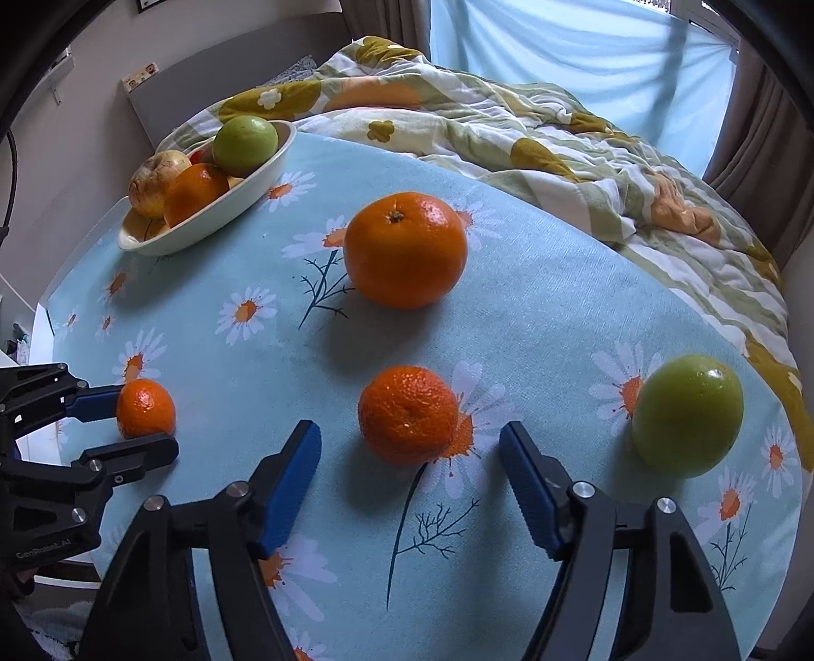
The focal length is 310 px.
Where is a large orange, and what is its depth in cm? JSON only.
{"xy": [404, 249], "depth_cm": 12.1}
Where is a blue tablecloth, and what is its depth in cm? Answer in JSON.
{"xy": [534, 316], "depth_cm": 14.8}
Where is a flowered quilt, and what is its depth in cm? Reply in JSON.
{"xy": [509, 127], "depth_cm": 52.4}
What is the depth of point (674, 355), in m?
0.129
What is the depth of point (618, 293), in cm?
15.2
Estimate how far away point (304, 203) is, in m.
0.209
